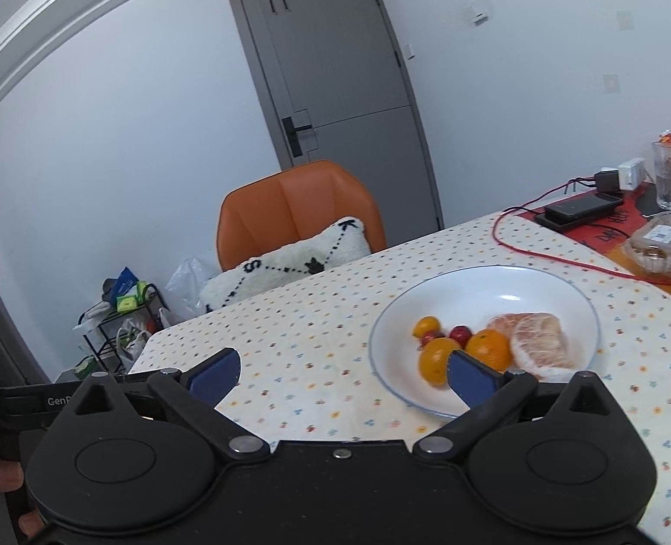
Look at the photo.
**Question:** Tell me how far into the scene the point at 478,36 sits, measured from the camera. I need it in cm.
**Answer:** 94.2 centimetres

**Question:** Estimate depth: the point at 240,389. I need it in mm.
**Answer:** 335 millimetres

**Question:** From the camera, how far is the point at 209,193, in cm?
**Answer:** 175.8 centimetres

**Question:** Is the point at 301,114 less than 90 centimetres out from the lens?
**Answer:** no

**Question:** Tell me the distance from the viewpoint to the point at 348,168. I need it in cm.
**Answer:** 184.0 centimetres

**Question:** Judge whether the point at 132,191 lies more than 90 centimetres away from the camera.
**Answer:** yes

